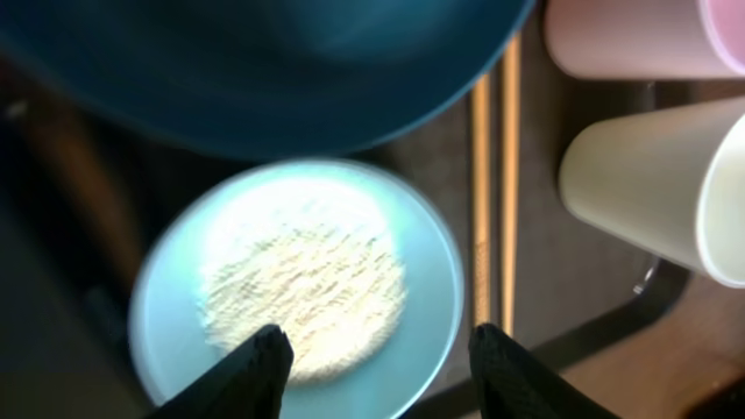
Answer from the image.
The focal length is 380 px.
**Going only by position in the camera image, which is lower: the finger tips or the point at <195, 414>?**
the point at <195, 414>

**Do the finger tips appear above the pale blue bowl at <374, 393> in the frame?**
yes

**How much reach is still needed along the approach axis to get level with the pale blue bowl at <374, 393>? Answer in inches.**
2.3

